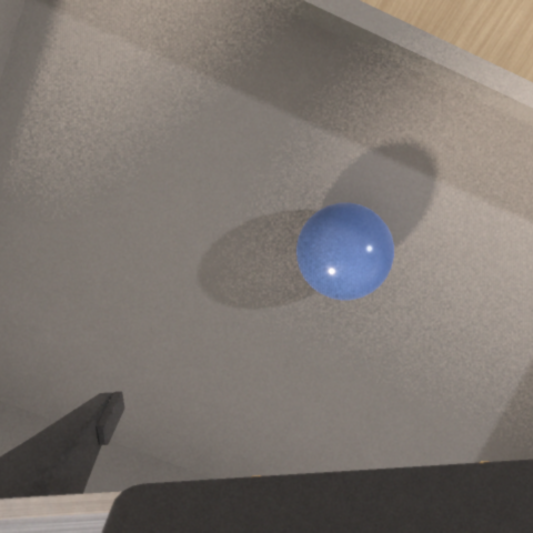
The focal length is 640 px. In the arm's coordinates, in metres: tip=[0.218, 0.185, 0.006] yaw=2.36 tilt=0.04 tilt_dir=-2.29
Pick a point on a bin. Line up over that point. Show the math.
Bin: at (185, 215)
Going straight down, the gripper lands at: (317, 275)
Offset right in the picture ≈ -0.054 m
Offset up in the picture ≈ 0.020 m
Picture right, in the arm's axes = (cos(yaw), sin(yaw)) = (cos(2.36), sin(2.36)) = (-0.710, 0.704)
Picture up, in the arm's axes = (-sin(yaw), cos(yaw)) = (-0.704, -0.710)
Move = offset right × picture right + offset up × picture up = -0.054 × (-0.710, 0.704) + 0.020 × (-0.704, -0.710) = (0.024, -0.052) m
Goal = tip + move = (0.218, 0.185) + (0.024, -0.052) = (0.242, 0.133) m
Distance to move = √(0.024² + (-0.052)²) = 0.057 m
Lined up before moving (within 0.02 m)? 0.057 ≥ 0.02, so no
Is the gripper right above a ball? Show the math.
Ball: at (344, 251)
Going straight down, the gripper lands at: (317, 275)
Offset right in the picture ≈ 0.011 m
Offset up in the picture ≈ 0.010 m
Picture right, in the arm's axes = (cos(yaw), sin(yaw)) = (cos(2.36), sin(2.36)) = (-0.710, 0.704)
Picture up, in the arm's axes = (-sin(yaw), cos(yaw)) = (-0.704, -0.710)
Move = offset right × picture right + offset up × picture up = 0.011 × (-0.710, 0.704) + 0.010 × (-0.704, -0.710) = (-0.015, 0.001) m
Goal = tip + move = (0.218, 0.185) + (-0.015, 0.001) = (0.203, 0.186) m
Distance to move = √((-0.015)² + 0.001²) = 0.015 m
Lined up (within 0.02 m)? 0.015 < 0.02, so yes
